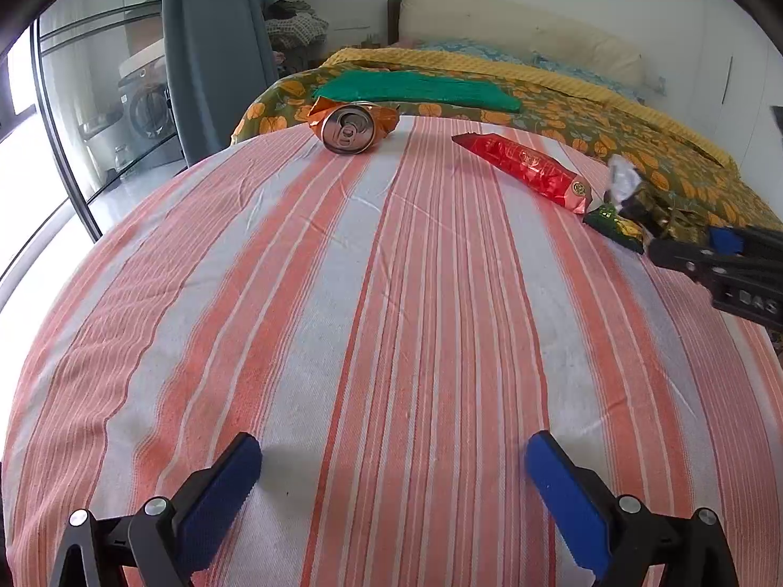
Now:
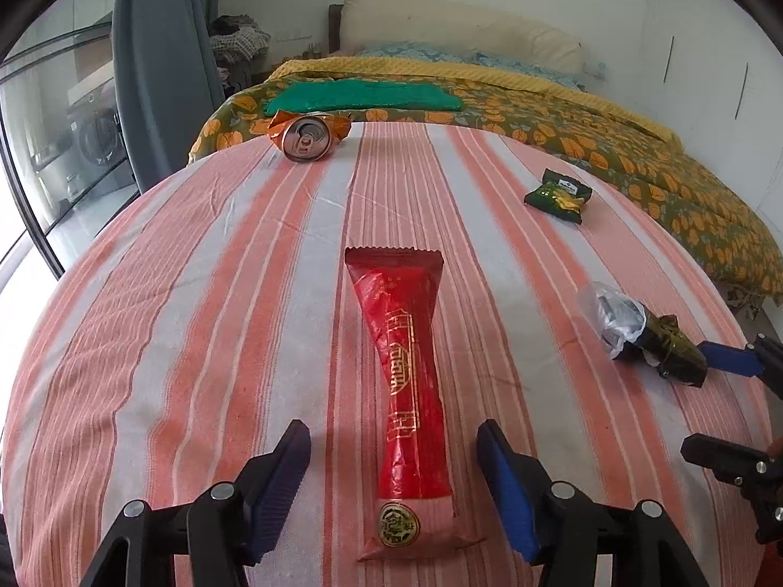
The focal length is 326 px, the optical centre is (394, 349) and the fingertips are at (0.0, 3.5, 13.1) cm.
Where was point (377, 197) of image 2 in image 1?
[419, 201]
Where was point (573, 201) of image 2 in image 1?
[636, 227]
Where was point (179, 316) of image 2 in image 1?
[184, 320]
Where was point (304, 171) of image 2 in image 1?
[343, 165]
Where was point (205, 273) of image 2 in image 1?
[218, 274]
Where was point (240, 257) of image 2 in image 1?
[258, 259]
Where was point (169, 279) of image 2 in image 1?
[180, 276]
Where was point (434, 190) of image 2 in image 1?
[484, 199]
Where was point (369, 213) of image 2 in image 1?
[407, 219]
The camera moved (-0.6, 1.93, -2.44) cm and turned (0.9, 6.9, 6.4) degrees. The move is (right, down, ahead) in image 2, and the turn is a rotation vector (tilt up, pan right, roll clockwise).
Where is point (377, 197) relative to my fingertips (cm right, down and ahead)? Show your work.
In image 1: (419, 201)
Lens distortion: too large to triangulate
Estimated depth ≈ 23.4 cm
Right of the camera ≈ -1.4 cm
Down from the camera ≈ -11.9 cm
Offset = (right, down, depth) − fingertips = (-1.4, -11.9, 23.4) − (0.0, 3.5, 13.1) = (-1.4, -15.4, 10.3) cm
Would closing now pinch that exact spot? no
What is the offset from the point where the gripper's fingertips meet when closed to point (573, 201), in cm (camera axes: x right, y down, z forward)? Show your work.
In image 1: (636, 227)
Lens distortion: too large to triangulate
Estimated depth ≈ 23.2 cm
Right of the camera ≈ 15.6 cm
Down from the camera ≈ -12.9 cm
Offset = (right, down, depth) − fingertips = (15.6, -12.9, 23.2) − (0.0, 3.5, 13.1) = (15.6, -16.4, 10.1) cm
Would closing now pinch that exact spot? no
